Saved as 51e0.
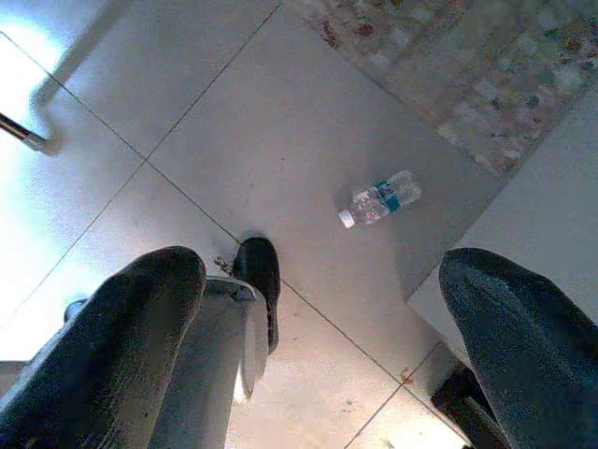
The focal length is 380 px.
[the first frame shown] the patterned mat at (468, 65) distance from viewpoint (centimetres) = 63.3
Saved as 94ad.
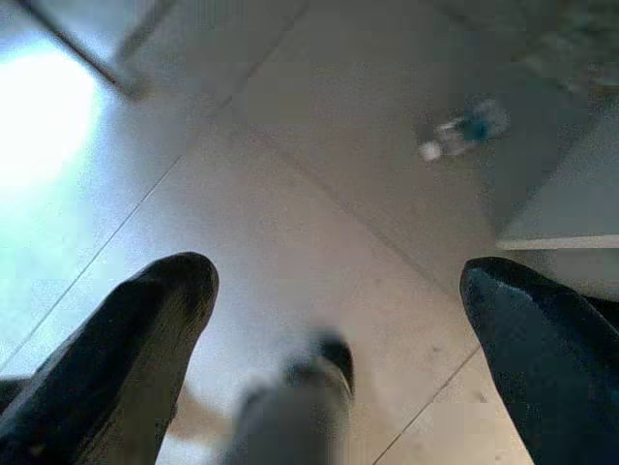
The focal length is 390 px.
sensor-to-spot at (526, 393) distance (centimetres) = 7.4
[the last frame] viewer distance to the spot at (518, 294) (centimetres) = 7.4
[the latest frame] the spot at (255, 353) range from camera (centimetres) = 63.2
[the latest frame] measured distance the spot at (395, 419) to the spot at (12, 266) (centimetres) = 70.9
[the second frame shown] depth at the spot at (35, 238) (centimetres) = 68.8
